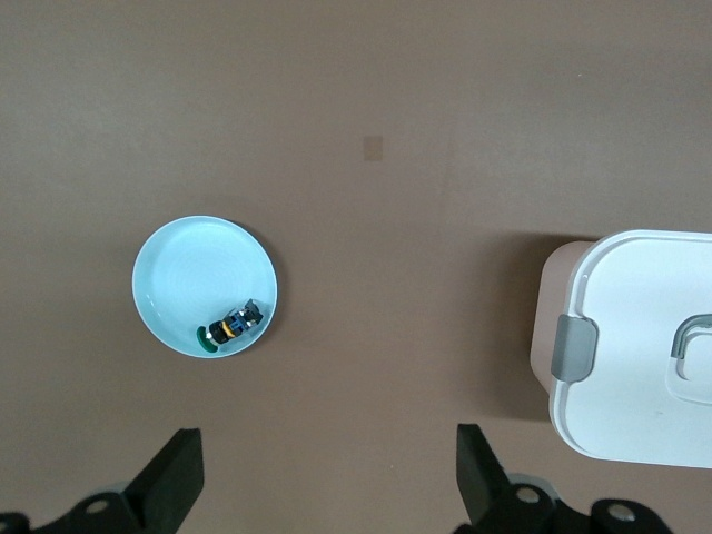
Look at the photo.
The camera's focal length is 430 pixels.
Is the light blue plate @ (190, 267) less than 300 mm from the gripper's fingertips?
no

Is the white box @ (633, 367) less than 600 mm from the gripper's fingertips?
yes

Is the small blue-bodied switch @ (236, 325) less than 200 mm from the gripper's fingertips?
no

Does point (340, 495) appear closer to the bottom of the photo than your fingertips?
yes

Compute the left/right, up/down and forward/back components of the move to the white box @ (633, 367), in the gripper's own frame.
279 mm to the right; 54 mm down; 252 mm forward

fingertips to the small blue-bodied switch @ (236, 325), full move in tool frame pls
142 mm to the left; 36 mm down; 365 mm forward

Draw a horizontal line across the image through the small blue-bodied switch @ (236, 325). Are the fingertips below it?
yes

